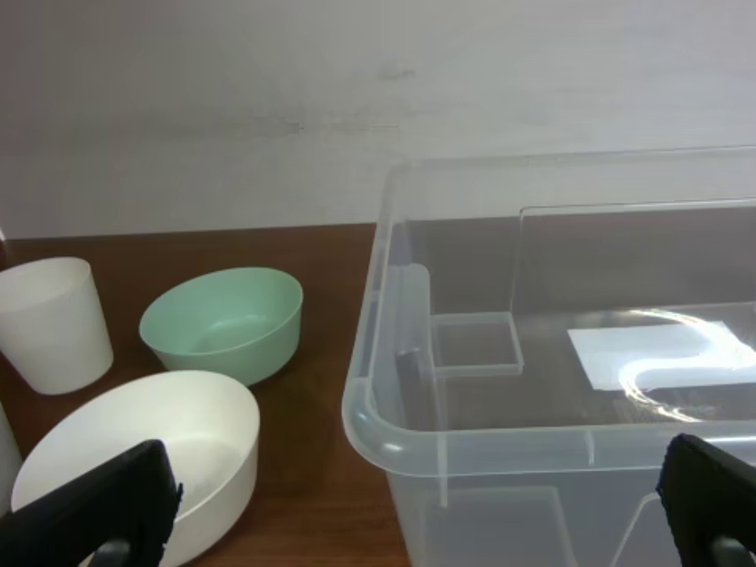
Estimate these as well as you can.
<question>Cropping away the half of the image without the part of the white bowl at (189,408), which half would be kept, right or left?</question>
<answer>left</answer>
<question>Which image half, left or right, should the arm drop a lid in so it shares a side with the part of the white bowl at (189,408)?</question>
<answer>left</answer>
